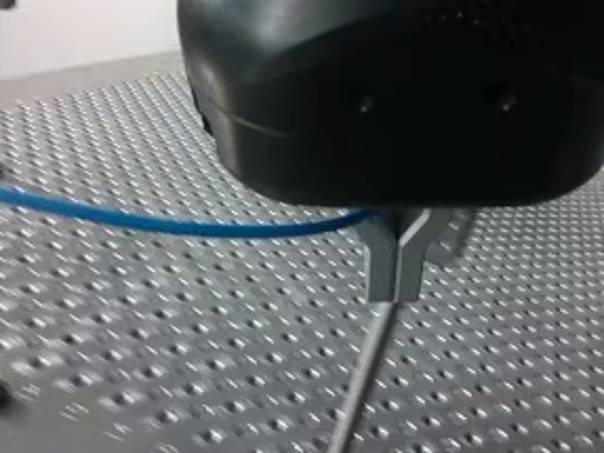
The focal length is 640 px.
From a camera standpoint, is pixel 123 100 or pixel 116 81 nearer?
pixel 123 100

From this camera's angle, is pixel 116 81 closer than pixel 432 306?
No

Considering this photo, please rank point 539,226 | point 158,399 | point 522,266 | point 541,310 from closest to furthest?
1. point 158,399
2. point 541,310
3. point 522,266
4. point 539,226

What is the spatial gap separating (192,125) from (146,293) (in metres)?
0.28

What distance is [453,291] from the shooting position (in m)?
0.40

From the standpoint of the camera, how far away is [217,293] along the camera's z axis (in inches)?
13.64

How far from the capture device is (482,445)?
0.913 ft

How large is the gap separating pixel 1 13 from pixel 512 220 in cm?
144.5

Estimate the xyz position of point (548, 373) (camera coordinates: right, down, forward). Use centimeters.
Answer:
(13.4, 8.0, 34.0)

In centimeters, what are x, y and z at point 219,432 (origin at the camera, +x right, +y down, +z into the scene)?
(-3.2, 8.2, 25.5)

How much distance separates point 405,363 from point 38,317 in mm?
175

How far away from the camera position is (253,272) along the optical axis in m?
0.37

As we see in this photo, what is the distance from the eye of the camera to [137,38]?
4.810 ft

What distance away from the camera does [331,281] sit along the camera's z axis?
38.2 centimetres

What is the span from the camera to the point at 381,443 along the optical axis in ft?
0.87

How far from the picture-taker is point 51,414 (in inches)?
9.70

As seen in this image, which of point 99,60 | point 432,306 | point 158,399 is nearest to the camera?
point 158,399

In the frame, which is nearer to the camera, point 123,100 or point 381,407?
point 381,407

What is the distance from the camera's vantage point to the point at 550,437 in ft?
0.96

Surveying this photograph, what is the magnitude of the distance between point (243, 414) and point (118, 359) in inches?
2.39

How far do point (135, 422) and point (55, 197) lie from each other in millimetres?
203

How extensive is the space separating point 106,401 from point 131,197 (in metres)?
0.20

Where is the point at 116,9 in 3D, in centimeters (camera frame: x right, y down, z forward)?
(-40.5, -47.6, 145.7)
